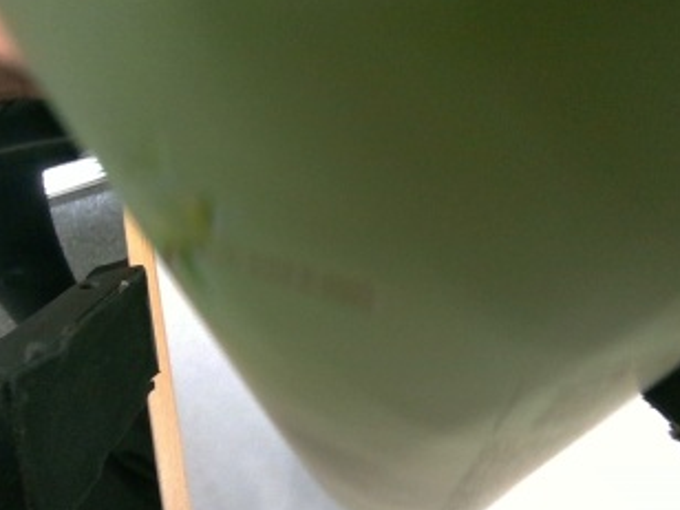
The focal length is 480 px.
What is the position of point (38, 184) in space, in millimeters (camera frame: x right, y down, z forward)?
(-211, -50, 336)

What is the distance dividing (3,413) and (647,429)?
0.196 meters

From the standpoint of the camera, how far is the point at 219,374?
199 millimetres

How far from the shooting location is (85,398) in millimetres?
67

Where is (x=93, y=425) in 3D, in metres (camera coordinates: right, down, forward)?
(-0.036, 0.025, 0.069)

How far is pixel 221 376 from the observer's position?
199 mm

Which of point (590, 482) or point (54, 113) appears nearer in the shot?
point (590, 482)

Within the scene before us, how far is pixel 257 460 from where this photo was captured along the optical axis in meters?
0.179

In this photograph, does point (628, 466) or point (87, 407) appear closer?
point (87, 407)

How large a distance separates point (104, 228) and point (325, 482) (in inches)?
46.96

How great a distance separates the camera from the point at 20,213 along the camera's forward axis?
0.342 metres

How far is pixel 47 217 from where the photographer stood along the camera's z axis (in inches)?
14.72

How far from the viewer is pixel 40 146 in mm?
296

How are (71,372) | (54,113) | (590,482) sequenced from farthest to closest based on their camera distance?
(54,113), (590,482), (71,372)

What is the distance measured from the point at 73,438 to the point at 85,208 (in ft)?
4.429

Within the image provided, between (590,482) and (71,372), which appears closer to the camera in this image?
(71,372)

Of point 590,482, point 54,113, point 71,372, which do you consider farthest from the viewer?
point 54,113

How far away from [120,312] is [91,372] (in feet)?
0.034

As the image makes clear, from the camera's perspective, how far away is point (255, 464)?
17.8cm

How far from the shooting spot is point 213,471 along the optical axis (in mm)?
178

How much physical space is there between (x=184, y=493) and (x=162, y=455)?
0.017m

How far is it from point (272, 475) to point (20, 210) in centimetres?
28.4

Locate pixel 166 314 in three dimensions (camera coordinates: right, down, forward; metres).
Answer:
(-0.078, 0.027, 0.217)
